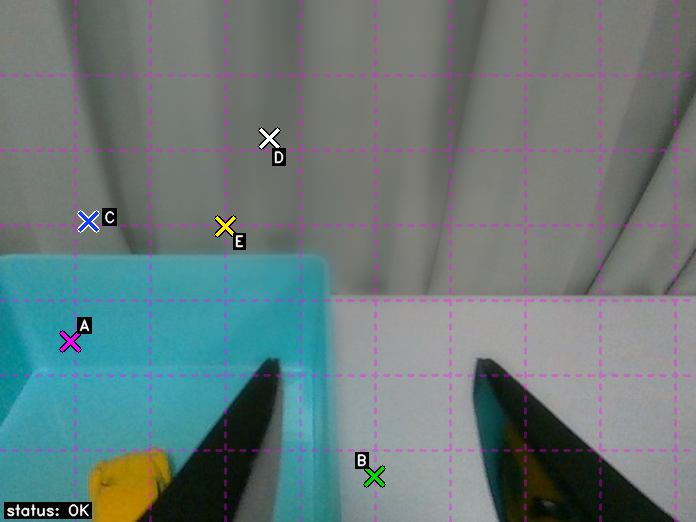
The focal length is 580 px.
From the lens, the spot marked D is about forty-five centimetres away.
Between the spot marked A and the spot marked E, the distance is fifteen centimetres.
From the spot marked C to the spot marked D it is seventeen centimetres.
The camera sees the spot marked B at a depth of thirty-eight centimetres.
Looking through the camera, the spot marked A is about forty-four centimetres away.
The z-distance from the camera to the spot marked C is forty-seven centimetres.
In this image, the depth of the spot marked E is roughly forty-eight centimetres.
